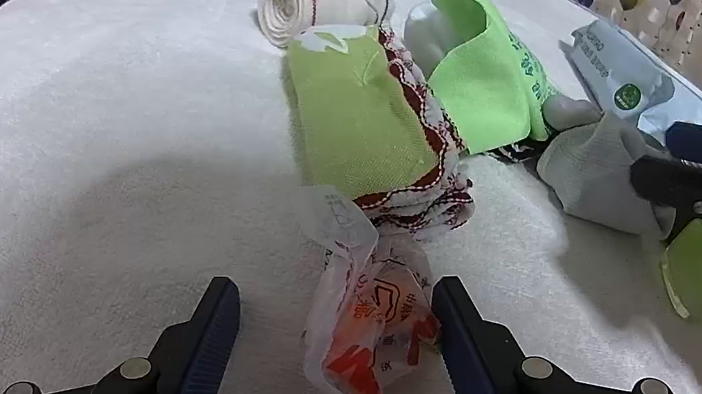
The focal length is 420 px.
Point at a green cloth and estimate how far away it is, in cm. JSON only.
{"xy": [367, 144], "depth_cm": 14.1}
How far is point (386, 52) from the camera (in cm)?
17.9
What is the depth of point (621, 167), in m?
0.17
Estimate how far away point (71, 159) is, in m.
0.14
